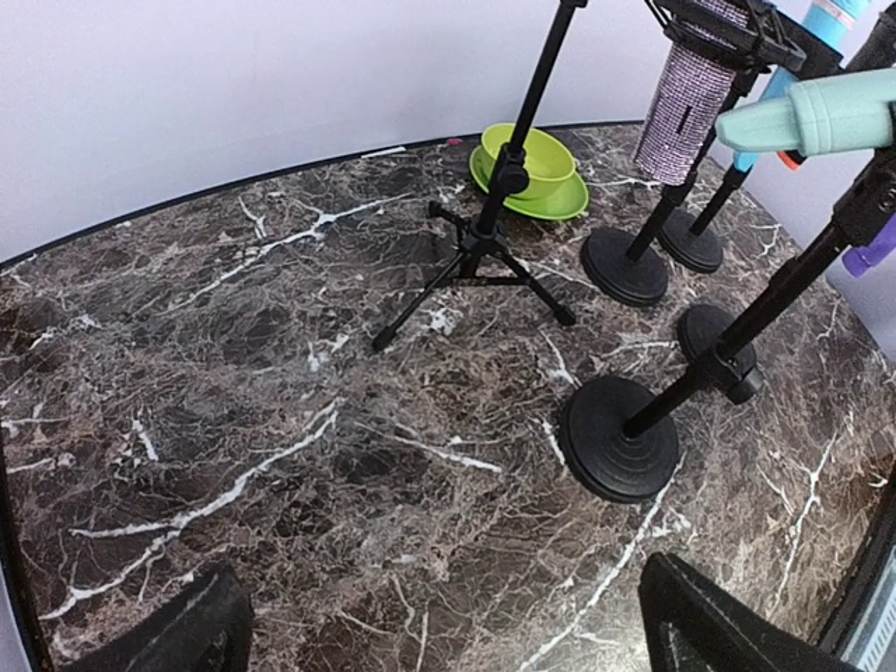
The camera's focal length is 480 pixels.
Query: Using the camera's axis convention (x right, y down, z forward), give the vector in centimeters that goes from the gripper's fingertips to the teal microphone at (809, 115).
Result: (14.1, -13.9, 4.0)
